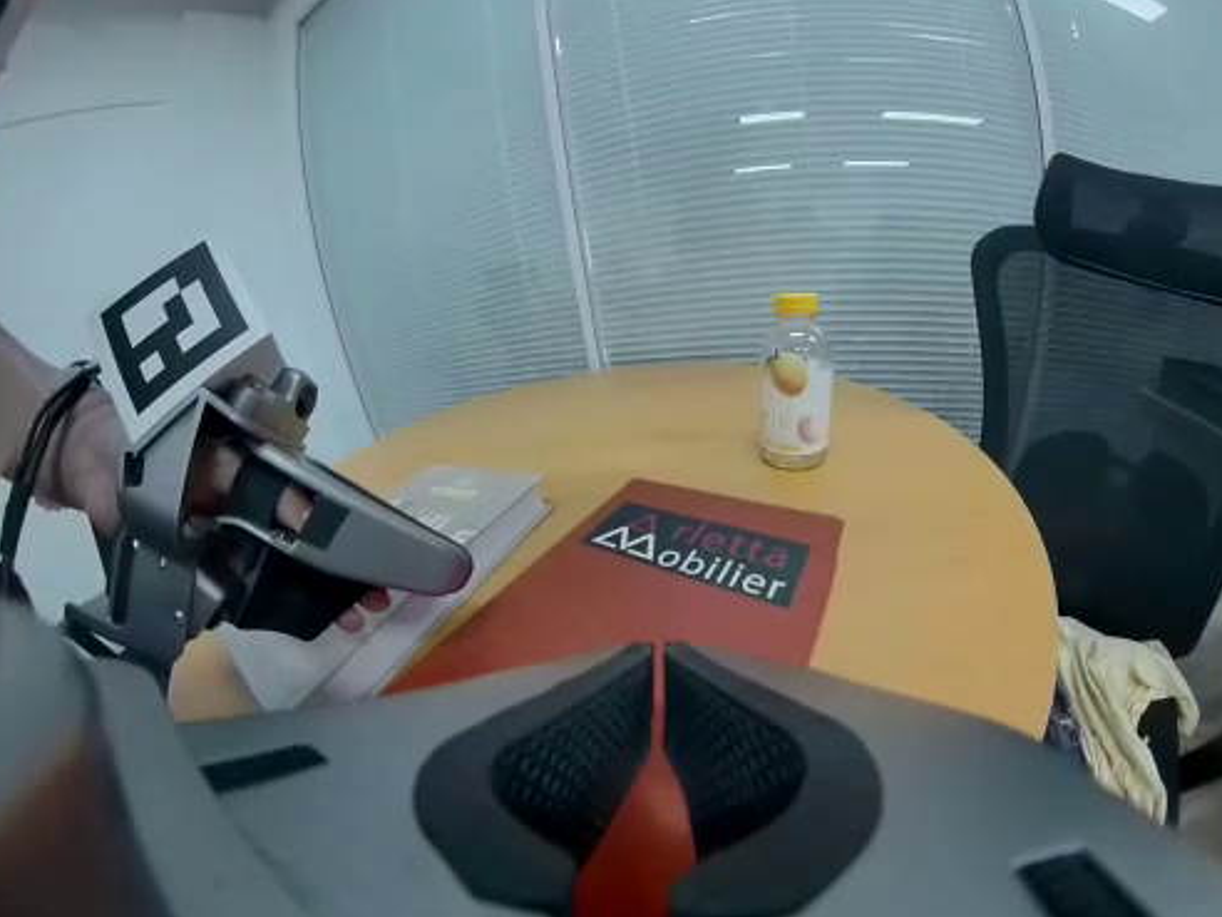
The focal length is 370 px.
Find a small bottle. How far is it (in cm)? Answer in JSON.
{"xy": [796, 361], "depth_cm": 31.2}
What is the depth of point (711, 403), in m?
0.56
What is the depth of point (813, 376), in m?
0.31
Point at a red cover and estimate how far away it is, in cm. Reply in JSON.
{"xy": [664, 565], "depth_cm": 21.4}
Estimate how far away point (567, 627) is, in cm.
18.0
